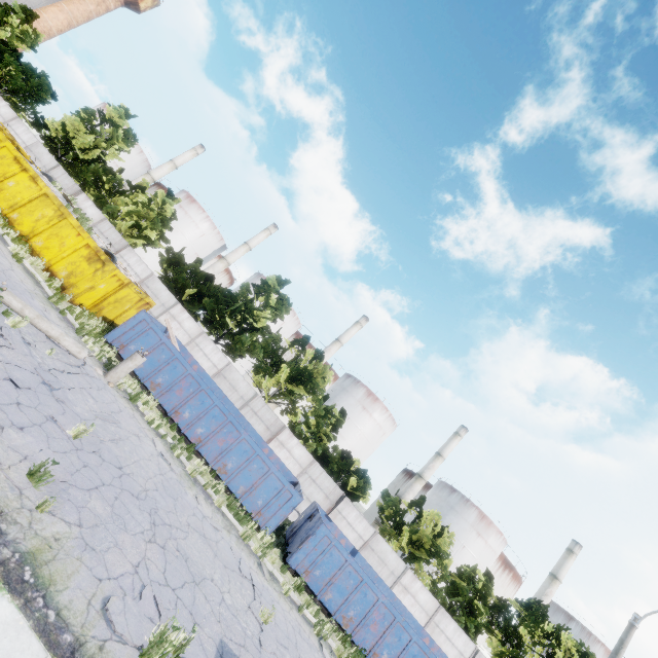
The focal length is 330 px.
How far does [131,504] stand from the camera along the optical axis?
7.80m

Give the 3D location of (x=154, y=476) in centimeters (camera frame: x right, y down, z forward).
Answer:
(-523, 443, 988)

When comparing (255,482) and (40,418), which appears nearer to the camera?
(40,418)

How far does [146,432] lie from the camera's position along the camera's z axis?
39.0 ft

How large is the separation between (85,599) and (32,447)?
3.05 m

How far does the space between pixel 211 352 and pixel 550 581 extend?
203ft

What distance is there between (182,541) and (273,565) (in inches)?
238

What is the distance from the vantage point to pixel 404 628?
1375 centimetres

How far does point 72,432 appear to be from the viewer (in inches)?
306

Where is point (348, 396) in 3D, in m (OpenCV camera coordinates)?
(3.10, 10.98, 53.66)

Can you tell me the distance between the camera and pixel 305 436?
3070 centimetres

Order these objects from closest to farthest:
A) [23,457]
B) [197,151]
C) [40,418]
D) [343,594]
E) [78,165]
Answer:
[23,457], [40,418], [343,594], [78,165], [197,151]

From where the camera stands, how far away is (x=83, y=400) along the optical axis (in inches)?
374

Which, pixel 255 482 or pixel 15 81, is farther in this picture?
pixel 15 81

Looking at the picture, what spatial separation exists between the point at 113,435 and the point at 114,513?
2.99 m

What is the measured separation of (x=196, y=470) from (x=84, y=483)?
7.04 m

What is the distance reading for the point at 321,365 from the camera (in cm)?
2658

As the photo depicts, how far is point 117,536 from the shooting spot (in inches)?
260

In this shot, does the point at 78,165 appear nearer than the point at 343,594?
No

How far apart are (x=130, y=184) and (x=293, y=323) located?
33.2 metres

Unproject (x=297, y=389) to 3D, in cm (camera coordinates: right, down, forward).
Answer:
(-223, 427, 2336)

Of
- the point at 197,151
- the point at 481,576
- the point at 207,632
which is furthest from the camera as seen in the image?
the point at 197,151

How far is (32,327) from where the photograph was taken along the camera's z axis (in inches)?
401
